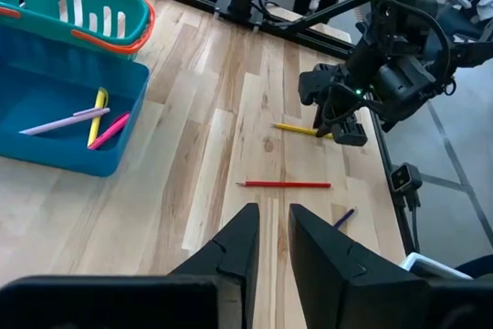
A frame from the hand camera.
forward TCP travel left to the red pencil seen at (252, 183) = 34.4 centimeters
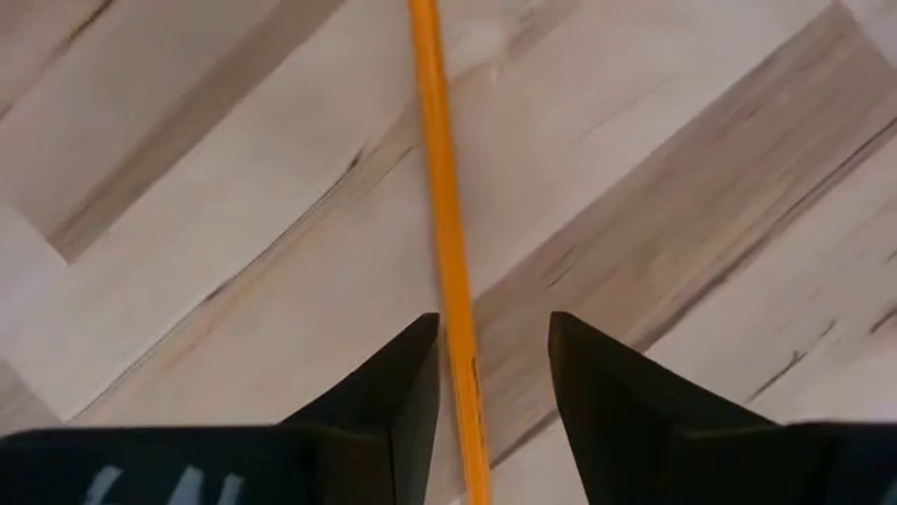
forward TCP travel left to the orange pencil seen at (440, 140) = 3.5 centimeters
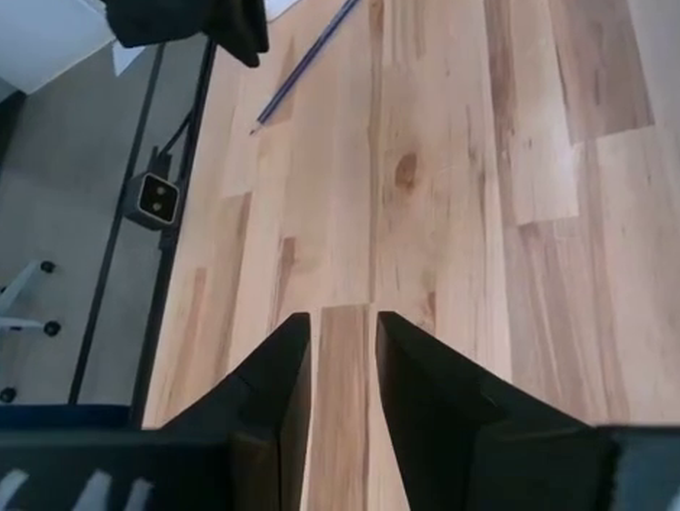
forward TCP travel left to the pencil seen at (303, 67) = 41.0 centimeters
